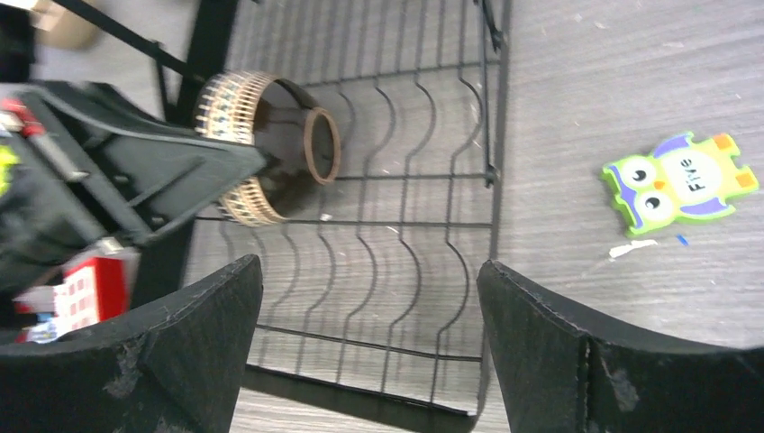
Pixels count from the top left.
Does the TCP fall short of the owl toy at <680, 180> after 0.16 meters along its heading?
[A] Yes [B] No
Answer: [B]
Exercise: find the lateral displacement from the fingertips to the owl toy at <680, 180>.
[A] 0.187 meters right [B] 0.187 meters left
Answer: [A]
